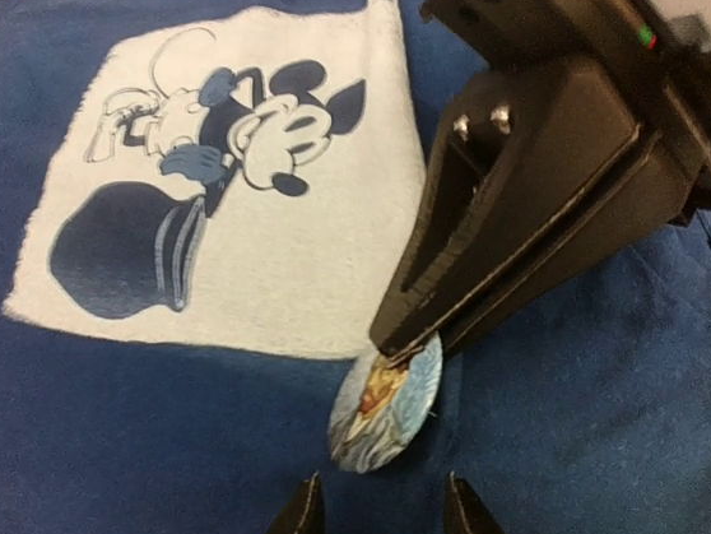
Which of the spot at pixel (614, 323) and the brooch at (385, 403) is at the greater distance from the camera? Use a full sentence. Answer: Comparing the brooch at (385, 403) and the spot at pixel (614, 323), the more distant object is the spot at pixel (614, 323).
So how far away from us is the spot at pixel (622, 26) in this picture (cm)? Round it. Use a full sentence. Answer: The distance from the camera to the spot at pixel (622, 26) is 7 cm.
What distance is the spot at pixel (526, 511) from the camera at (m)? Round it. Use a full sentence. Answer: The depth of the spot at pixel (526, 511) is 0.11 m.
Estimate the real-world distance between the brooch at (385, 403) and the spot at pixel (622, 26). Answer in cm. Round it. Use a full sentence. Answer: The actual distance between the brooch at (385, 403) and the spot at pixel (622, 26) is close to 10 cm.
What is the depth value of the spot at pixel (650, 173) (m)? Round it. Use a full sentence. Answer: The range from the camera to the spot at pixel (650, 173) is 0.08 m.
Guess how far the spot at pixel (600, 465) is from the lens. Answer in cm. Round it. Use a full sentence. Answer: The camera is separated from the spot at pixel (600, 465) by 11 cm.
